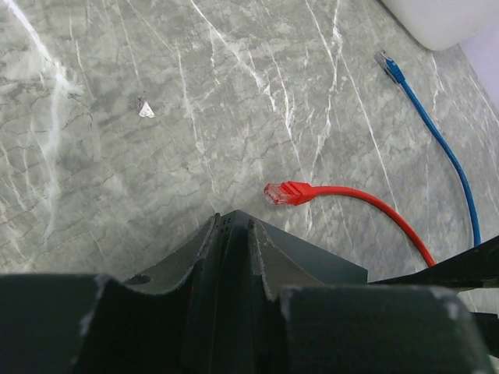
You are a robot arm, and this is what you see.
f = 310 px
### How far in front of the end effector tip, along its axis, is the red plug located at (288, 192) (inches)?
About 1.8 in.

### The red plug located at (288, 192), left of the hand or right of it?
Right.

